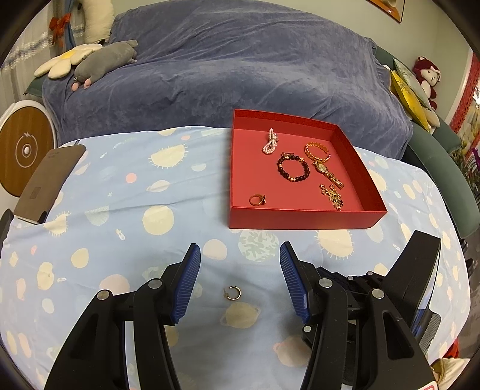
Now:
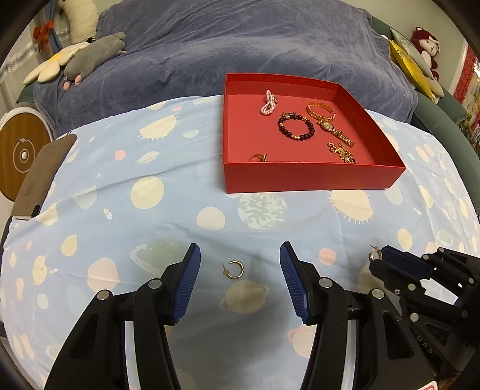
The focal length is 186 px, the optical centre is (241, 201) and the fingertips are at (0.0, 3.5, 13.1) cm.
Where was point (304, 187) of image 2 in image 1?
[295, 227]
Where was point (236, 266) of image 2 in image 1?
[235, 291]
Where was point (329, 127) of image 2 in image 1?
[323, 169]
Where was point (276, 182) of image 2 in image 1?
[272, 222]
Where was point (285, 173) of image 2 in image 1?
[280, 217]
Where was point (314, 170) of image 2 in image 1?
[306, 215]
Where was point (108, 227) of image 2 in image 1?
[120, 246]
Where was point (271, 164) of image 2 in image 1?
[269, 210]
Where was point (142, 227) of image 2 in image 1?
[153, 251]
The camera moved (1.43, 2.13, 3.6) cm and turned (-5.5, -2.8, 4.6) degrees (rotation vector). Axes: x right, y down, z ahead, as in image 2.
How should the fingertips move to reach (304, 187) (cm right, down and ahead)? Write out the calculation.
In image 1: (295, 227)
Lens distortion: too large to triangulate
Estimated depth ≈ 20.3 cm
Right of the camera ≈ 7.1 cm
Down from the camera ≈ -1.6 cm
From the fingertips = (right, down, depth) - fingertips = (7.1, -1.6, 20.3) - (0.0, 3.5, 13.1) = (7.1, -5.1, 7.2) cm
Would the fingertips close on that exact spot? no
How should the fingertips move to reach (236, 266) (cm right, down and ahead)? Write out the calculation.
In image 1: (235, 291)
Lens distortion: small
With the camera's turn undone = (235, 291) rotated by (5.5, 2.8, -4.6) degrees = (250, 270)
Shift in x = 250 - 236 = 14 px
Pixels from centre = 250 - 241 = 9 px
Depth = (focal length * move right - pixels from centre * move ahead) / shift = (186 * 1.43 - 9 * 3.6) / 14 = (265.98 - 32.4) / 14 = 233.58 / 14 = 16.7 cm
Right of the camera ≈ -0.4 cm
Down from the camera ≈ 6.1 cm
From the fingertips = (right, down, depth) - fingertips = (-0.4, 6.1, 16.7) - (0.0, 3.5, 13.1) = (-0.4, 2.6, 3.6) cm
Would the fingertips close on that exact spot? no
